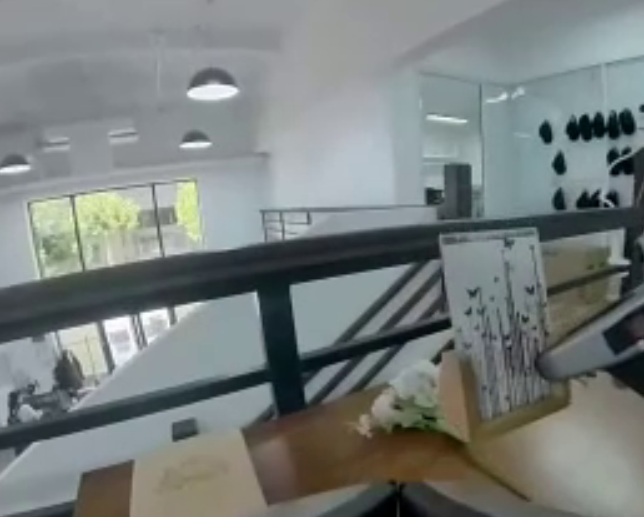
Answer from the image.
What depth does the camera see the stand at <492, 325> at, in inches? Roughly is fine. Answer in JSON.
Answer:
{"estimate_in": 10}
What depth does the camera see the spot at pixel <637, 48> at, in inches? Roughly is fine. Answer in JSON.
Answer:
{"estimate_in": 95}
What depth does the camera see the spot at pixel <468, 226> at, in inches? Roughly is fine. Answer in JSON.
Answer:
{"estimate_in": 32}
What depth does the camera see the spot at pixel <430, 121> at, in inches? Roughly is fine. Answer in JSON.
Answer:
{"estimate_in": 154}
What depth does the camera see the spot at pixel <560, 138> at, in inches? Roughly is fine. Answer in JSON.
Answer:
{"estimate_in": 135}
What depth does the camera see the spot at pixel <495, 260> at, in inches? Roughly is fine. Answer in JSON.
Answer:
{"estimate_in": 10}
